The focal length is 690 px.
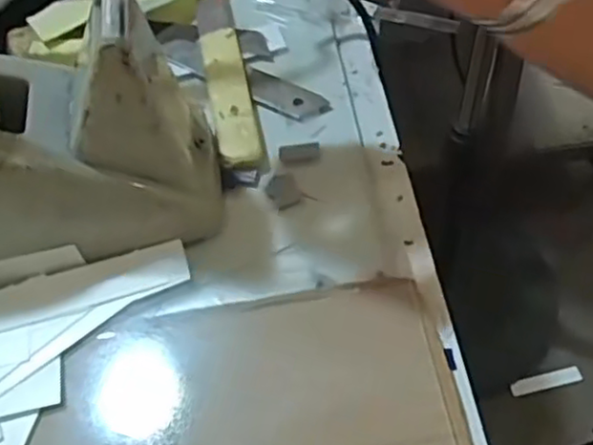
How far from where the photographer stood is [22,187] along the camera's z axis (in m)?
0.27

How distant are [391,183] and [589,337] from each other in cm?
84.9

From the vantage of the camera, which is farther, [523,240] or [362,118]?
[523,240]

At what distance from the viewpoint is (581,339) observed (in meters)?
1.05

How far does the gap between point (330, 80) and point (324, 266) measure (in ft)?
0.37

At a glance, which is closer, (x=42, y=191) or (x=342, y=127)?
(x=42, y=191)

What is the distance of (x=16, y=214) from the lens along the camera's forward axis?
27.7 cm

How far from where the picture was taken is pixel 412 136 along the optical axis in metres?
1.09

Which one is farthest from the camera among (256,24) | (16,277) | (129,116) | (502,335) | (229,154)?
(502,335)

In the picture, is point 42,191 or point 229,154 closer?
point 42,191

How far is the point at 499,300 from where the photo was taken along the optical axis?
1073 mm

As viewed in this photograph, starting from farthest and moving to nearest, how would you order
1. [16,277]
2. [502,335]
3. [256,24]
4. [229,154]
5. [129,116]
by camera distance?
[502,335]
[256,24]
[229,154]
[16,277]
[129,116]

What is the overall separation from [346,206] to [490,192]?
855 mm

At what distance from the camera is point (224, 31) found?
37.6cm

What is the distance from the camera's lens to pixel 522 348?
104.7 cm

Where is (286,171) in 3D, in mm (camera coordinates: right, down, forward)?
(-4, -24, 327)

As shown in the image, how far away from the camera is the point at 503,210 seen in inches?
44.22

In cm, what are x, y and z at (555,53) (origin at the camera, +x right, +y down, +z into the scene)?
(10.9, -7.1, 29.2)

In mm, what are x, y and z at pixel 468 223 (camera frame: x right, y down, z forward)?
(273, 2, 1099)

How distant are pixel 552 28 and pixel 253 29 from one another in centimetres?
16.7

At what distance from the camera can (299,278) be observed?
0.963 feet

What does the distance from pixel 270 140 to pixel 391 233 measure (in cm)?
7.9

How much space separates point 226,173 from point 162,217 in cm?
4.6
